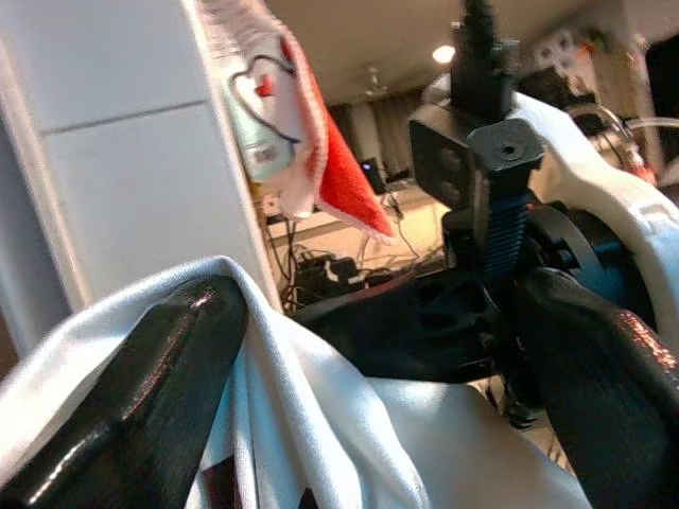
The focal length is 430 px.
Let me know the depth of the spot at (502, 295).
11.0 centimetres

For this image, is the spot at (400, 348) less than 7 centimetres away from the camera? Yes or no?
no

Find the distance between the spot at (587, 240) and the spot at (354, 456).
7.9 centimetres

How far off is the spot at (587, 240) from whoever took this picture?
11.0 centimetres

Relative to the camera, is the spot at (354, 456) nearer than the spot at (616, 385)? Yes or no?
no

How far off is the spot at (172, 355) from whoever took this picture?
6.7 centimetres

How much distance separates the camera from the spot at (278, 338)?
9.1 centimetres

